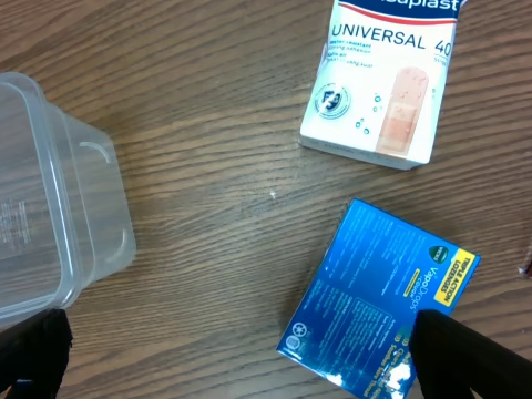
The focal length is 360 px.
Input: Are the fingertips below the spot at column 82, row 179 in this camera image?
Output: Yes.
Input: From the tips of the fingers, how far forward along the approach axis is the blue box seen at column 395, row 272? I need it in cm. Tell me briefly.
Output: Roughly 10.9 cm ahead of the tips.
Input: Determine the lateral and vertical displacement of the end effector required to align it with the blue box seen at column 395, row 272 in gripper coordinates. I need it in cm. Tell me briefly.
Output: The gripper should go 9.7 cm right and 6.1 cm down.
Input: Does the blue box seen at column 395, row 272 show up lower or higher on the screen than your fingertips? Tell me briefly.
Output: The blue box seen at column 395, row 272 is higher in the image.
